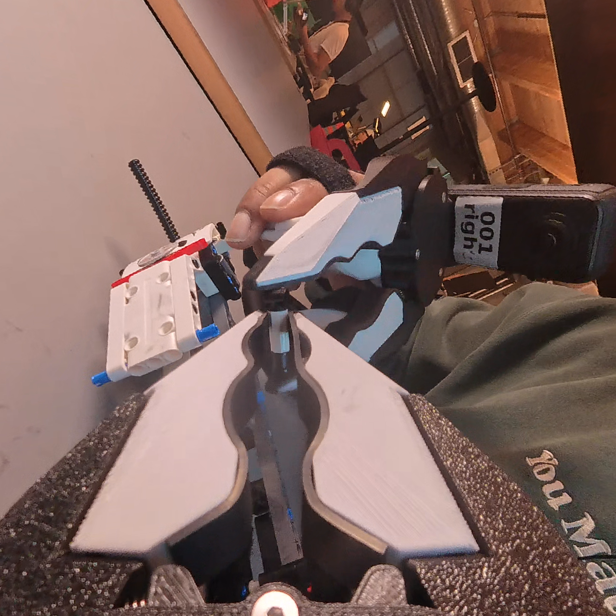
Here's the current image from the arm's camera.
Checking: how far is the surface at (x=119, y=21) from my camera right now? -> Around 43.6 centimeters
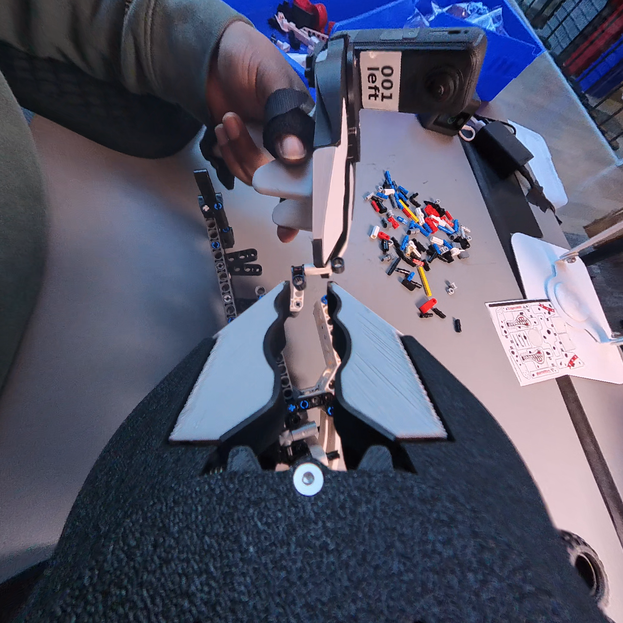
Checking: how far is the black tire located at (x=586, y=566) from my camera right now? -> Around 23.4 centimeters
